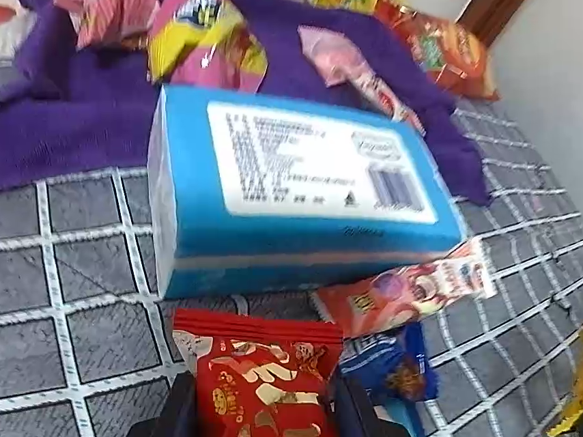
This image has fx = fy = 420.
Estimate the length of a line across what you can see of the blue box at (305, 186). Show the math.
Physical size ≈ 9.8 cm
Edges: (299, 100), (313, 286)
Apparent size = √((313 − 299)² + (286 − 100)²) = 187 px
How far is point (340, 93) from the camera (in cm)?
33.8
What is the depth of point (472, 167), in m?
0.310
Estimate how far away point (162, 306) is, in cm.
19.1
